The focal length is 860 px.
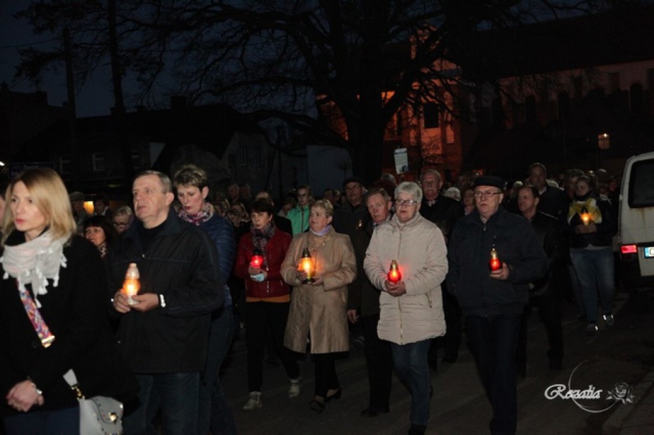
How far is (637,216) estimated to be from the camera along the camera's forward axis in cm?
1220

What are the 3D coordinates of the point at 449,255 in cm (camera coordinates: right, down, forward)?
(100, 31, 704)

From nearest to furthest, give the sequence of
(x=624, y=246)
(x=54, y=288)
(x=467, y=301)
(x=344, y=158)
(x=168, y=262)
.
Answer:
(x=54, y=288), (x=168, y=262), (x=467, y=301), (x=624, y=246), (x=344, y=158)

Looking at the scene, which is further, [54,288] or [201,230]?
[201,230]

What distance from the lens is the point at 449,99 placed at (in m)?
27.9

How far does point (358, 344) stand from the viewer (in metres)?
11.9

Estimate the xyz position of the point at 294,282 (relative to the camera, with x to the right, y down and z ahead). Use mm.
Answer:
(-305, 598, 8016)

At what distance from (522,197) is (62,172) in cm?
5553

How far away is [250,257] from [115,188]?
51509 millimetres

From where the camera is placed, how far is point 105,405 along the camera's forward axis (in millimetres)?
4184

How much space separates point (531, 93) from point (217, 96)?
28.6 ft

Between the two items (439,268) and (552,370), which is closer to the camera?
(439,268)

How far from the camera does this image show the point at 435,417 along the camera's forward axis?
777 cm

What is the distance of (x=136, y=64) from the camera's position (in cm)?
2327

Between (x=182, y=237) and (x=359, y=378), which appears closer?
(x=182, y=237)

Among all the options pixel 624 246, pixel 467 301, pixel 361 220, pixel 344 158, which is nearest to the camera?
pixel 467 301

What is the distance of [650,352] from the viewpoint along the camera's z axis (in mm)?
10023

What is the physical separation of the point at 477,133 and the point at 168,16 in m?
51.7

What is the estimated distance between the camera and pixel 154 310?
5.07 meters

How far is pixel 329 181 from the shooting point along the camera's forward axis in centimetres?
7869

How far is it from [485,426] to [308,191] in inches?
328

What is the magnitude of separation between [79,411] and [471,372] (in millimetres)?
6251

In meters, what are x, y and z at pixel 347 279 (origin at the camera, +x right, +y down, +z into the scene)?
(0.19, 0.58, 8.05)
